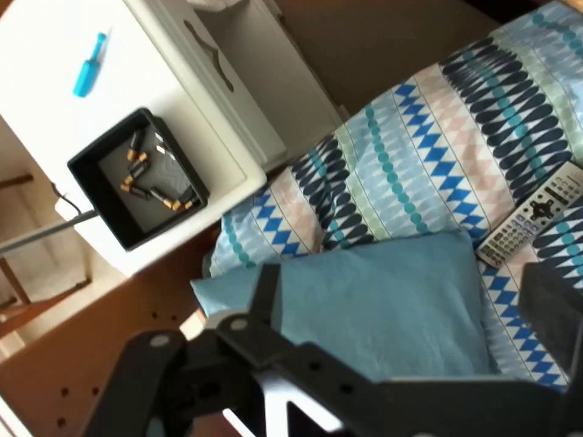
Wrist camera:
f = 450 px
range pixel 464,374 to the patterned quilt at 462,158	13.0 in
